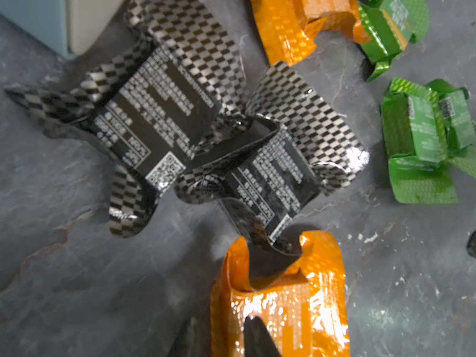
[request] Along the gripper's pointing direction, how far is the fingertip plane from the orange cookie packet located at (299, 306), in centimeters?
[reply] 1.7 centimeters
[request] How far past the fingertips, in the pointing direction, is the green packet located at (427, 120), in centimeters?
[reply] 11.8 centimeters
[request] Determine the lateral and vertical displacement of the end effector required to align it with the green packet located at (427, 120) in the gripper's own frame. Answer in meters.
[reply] right by 0.138 meters and up by 0.034 meters
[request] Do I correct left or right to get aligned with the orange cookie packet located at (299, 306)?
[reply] right
